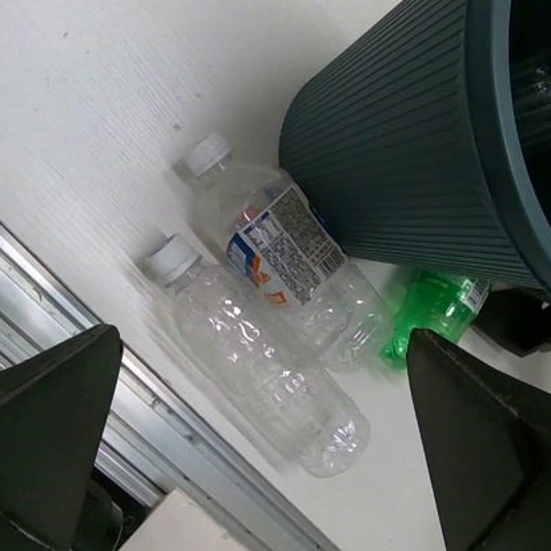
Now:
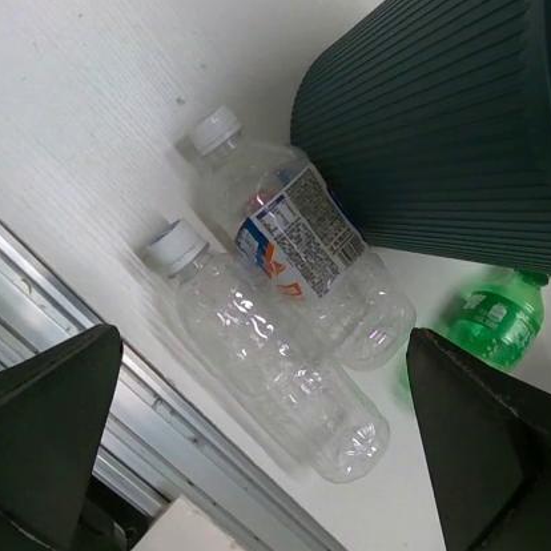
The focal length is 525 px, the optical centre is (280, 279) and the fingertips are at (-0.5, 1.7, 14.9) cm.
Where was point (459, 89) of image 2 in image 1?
[414, 121]
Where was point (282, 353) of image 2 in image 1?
[268, 355]
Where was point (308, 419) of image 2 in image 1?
[293, 418]
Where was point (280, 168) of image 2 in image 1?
[265, 187]
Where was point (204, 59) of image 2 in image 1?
[199, 89]
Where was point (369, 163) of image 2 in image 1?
[344, 183]
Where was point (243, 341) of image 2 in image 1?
[233, 345]
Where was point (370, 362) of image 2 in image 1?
[351, 365]
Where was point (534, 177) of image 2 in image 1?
[473, 198]
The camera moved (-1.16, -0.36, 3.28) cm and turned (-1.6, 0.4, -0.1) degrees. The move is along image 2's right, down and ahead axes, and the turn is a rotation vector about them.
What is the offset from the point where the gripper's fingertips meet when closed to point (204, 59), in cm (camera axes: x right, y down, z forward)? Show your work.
Match in image 1: (199, 89)
Lens distortion: small, but the shift is too small to rely on once the turn is undone
Depth ≈ 34.7 cm
Right of the camera ≈ -5.1 cm
Down from the camera ≈ -14.7 cm
Offset = (right, down, depth) − fingertips = (-5.1, -14.7, 34.7) − (-0.5, 1.7, 14.9) = (-4.6, -16.4, 19.8) cm
Between the fingers? no
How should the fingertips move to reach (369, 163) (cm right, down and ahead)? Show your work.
Match in image 1: (344, 183)
Lens distortion: small
Corrected for the turn = (344, 183) rotated by (1.6, -0.4, 0.1) degrees = (341, 168)
Parallax in x = 341 − 369 = -28 px
Pixels from centre = 341 − 280 = 61 px
Depth = (focal length × move right − pixels from centre × move ahead) / parallax = (525 × (-1.16) − 61 × 3.28) / (-28) = (-609 − 200.08) / (-28) = -809.08 / (-28) = 28.9 cm
Right of the camera = (x − centre x) × depth / focal length = (369 − 280) × 28.9 / 525 = 4.9 cm
Down from the camera = (y − centre y) × depth / focal length = (163 − 279) × 28.9 / 525 = -6.4 cm
Offset = (right, down, depth) − fingertips = (4.9, -6.4, 28.9) − (-0.5, 1.7, 14.9) = (5.4, -8.1, 14.0) cm
Between the fingers? no
